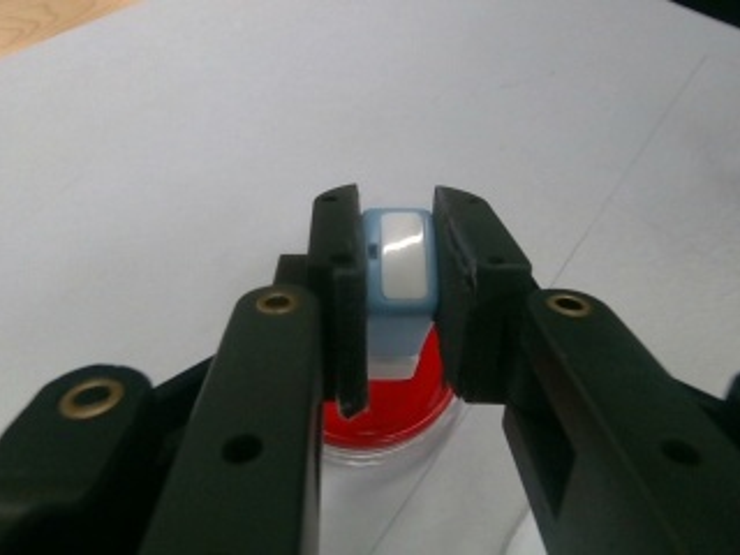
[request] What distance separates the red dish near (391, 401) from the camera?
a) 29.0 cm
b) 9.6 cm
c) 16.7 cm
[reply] c
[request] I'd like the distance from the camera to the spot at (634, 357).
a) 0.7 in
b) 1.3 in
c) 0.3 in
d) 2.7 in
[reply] d
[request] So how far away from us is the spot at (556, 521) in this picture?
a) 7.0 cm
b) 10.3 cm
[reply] a
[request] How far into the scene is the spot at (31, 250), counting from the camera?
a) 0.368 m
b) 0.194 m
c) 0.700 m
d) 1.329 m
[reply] b
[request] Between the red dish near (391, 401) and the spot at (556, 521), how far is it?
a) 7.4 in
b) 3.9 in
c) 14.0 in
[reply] b
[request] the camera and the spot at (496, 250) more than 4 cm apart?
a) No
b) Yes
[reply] b
